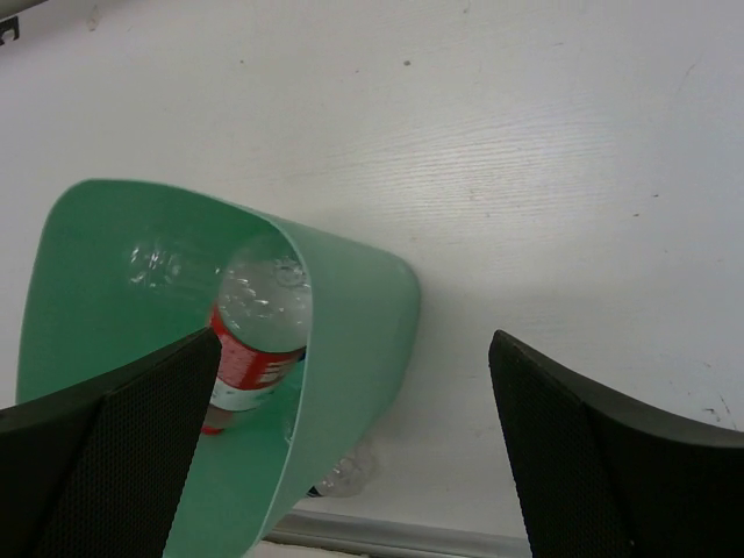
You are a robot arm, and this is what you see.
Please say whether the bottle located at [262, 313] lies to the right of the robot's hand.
no
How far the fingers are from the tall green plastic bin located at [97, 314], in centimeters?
roughly 27.3 centimeters
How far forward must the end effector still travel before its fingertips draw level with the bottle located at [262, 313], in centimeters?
Estimated 7.8 centimeters.
